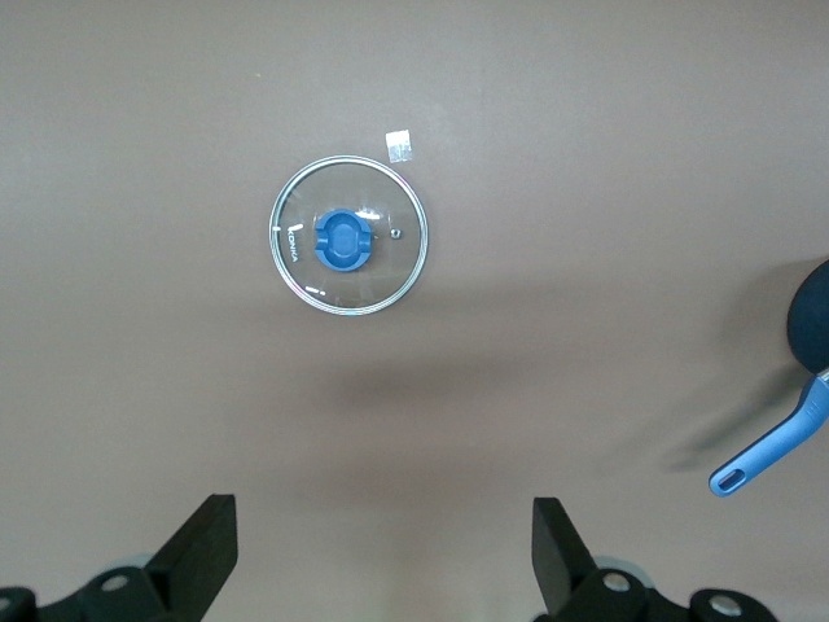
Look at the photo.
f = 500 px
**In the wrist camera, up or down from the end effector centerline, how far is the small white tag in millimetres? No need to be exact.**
211 millimetres up

